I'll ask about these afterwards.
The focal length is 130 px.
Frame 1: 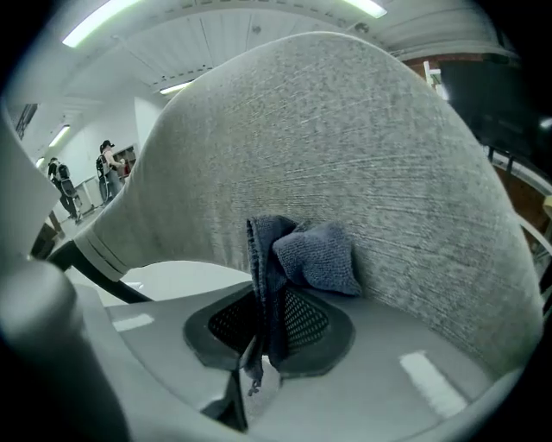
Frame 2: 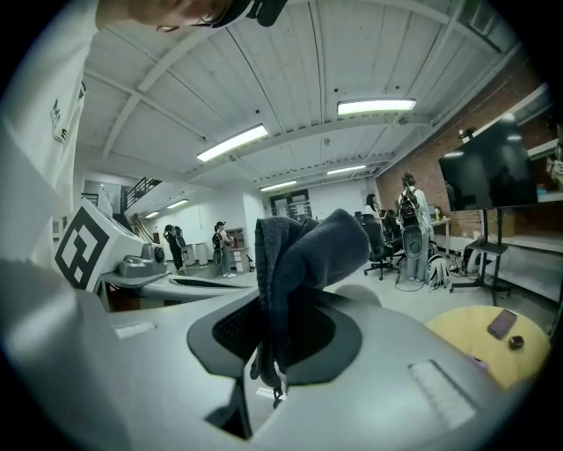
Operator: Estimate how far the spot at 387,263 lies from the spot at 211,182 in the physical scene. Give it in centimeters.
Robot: About 486.6 centimeters apart.
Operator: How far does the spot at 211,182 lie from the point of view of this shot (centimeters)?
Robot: Around 378.5 centimeters.
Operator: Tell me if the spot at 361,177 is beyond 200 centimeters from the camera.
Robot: yes
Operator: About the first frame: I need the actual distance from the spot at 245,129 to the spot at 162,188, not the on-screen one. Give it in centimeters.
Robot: I'd say 14.1 centimeters.
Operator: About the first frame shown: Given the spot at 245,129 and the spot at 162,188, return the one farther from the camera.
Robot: The spot at 162,188 is further away.
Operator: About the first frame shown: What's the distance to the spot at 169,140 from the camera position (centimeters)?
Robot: It's about 12.8 centimeters away.
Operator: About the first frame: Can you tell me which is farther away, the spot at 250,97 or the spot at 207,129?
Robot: The spot at 207,129 is further away.
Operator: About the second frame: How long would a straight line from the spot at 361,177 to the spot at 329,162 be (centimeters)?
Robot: roughly 152.4 centimeters
